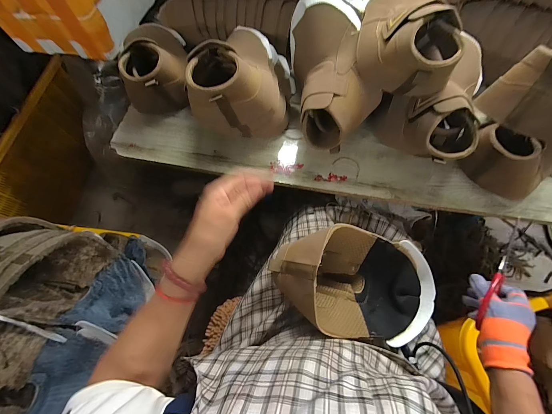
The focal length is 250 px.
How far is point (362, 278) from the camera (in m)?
0.336
